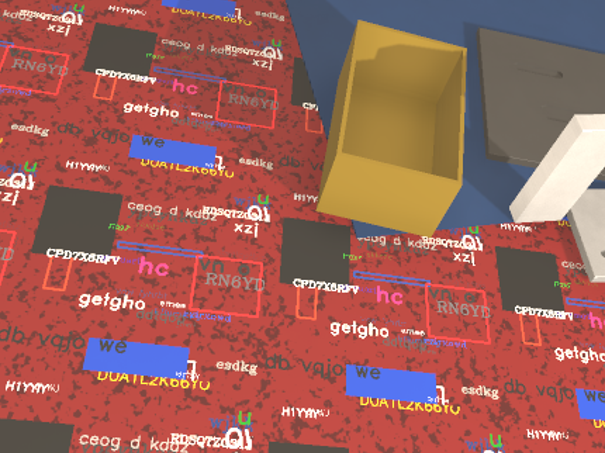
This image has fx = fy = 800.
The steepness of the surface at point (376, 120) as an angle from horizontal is 0 deg.
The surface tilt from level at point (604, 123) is 2 deg.
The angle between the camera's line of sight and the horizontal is 56 deg.
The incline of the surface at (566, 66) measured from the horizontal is 2 deg.
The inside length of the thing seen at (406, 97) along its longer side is 6 in.
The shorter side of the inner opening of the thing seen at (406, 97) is 4 in.
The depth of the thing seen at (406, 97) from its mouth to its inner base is 3 in.
